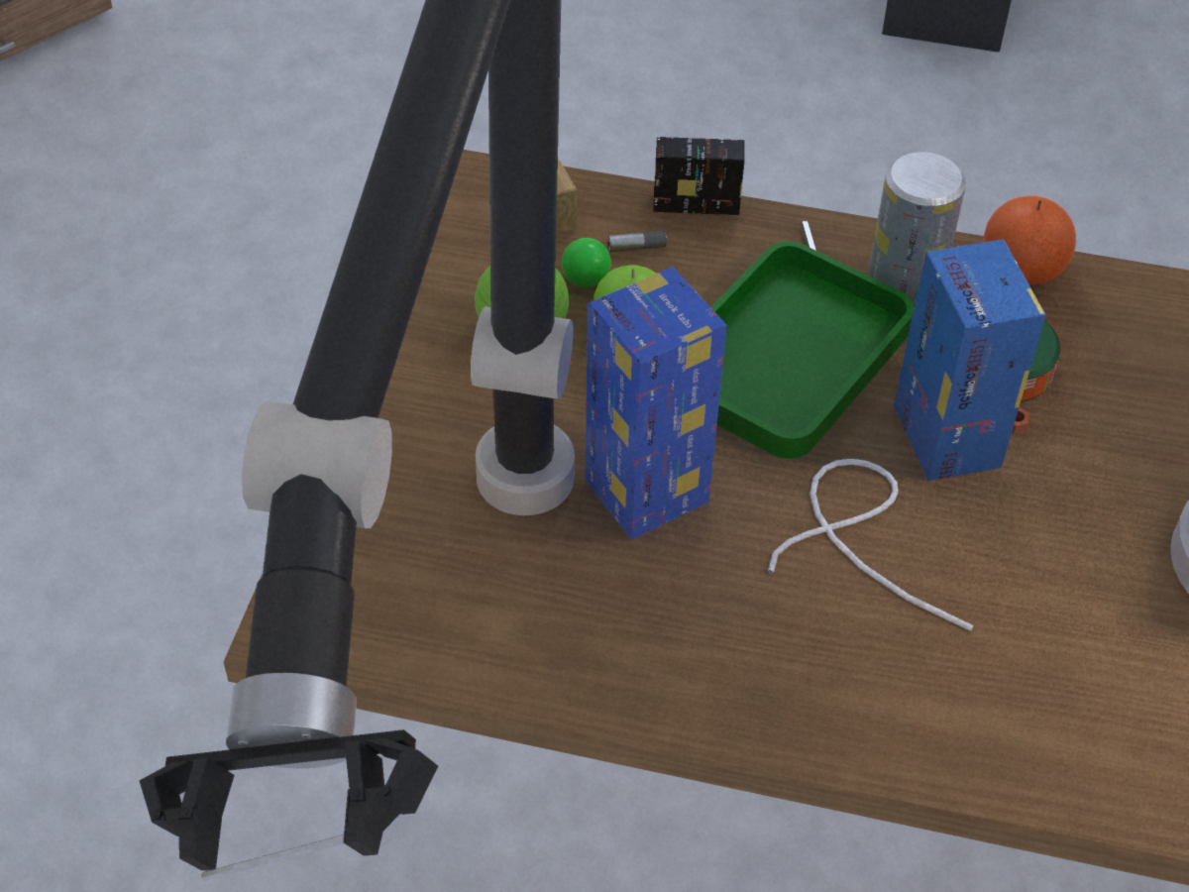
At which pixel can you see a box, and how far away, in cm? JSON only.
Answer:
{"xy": [652, 400], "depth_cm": 127.9}

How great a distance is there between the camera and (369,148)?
2.804 meters

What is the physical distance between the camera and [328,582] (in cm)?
89.7

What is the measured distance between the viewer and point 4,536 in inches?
90.78

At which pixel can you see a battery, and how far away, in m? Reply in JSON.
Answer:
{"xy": [637, 241], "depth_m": 1.592}

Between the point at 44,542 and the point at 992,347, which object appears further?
the point at 44,542

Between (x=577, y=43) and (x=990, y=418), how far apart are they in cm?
174.7

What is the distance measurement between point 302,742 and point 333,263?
183.3 cm

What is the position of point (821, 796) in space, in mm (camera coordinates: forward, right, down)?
(1265, 159, 245)

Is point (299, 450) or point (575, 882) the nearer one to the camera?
point (299, 450)

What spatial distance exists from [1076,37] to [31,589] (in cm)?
189.1

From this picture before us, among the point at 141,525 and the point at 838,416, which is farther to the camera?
the point at 141,525

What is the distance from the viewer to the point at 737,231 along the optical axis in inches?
63.76

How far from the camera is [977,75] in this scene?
9.645 feet

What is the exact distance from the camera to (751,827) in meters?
2.053

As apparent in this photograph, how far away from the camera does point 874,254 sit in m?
1.548

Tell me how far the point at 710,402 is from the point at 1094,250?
60.10 inches

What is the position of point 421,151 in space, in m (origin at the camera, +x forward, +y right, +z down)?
(0.969, -0.093, -0.158)

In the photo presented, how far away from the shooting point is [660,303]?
1.278 m
